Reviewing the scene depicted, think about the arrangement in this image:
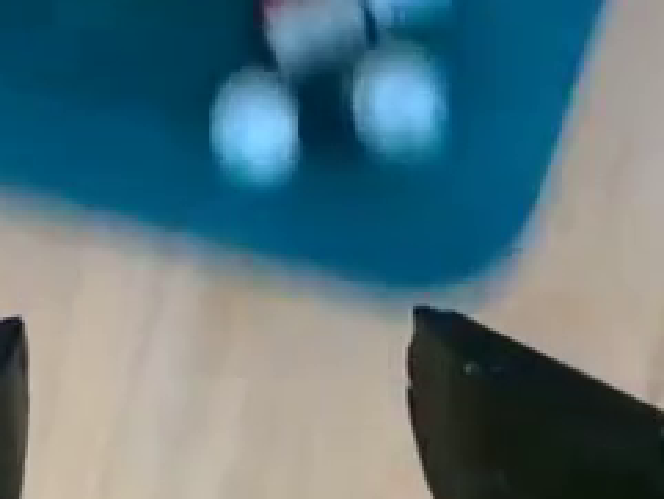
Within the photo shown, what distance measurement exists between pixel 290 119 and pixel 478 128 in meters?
0.045

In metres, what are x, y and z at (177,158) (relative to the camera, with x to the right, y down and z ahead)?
(-0.038, -0.022, 0.215)

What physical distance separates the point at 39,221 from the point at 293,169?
6.5 cm

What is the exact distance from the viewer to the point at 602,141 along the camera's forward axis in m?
0.238

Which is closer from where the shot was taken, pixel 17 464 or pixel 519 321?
pixel 17 464

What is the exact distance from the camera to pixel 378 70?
0.665 feet

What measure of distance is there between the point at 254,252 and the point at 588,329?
0.296 ft

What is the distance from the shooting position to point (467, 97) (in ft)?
0.716

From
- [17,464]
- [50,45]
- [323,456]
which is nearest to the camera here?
[17,464]

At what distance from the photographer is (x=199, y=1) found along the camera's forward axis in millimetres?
203

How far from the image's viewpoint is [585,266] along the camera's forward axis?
248 millimetres

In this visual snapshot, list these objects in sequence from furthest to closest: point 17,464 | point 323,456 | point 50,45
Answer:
point 323,456 > point 50,45 > point 17,464

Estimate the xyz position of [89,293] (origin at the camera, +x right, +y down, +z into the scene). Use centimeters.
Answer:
(-6.3, 1.2, 22.8)

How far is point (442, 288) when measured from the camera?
0.769ft

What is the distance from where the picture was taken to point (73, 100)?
208mm

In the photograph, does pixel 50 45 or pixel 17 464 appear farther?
pixel 50 45

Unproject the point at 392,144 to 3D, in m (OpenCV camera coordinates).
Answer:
(0.013, -0.024, 0.213)

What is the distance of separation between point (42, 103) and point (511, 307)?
130 mm

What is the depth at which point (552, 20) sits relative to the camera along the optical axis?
216 millimetres

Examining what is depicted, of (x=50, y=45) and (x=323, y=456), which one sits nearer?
(x=50, y=45)

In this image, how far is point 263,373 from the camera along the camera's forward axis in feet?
0.801

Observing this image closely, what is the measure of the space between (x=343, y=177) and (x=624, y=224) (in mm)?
75
